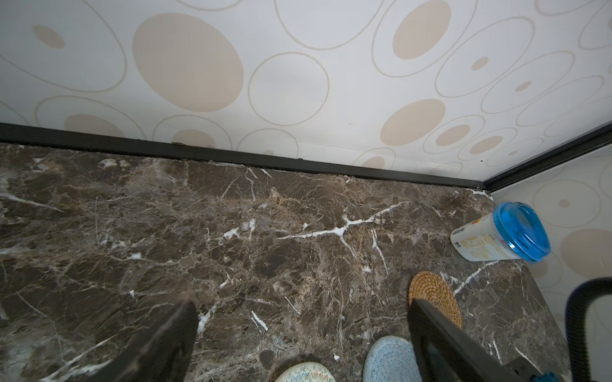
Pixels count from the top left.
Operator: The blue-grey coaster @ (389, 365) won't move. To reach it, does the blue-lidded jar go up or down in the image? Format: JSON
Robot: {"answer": "down"}
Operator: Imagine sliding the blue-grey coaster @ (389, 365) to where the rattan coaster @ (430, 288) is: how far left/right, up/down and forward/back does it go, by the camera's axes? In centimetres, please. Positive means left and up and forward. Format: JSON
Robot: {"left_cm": -9.9, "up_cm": 5.8, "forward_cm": 7.9}
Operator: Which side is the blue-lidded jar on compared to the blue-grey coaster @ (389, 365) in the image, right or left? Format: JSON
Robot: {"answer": "right"}
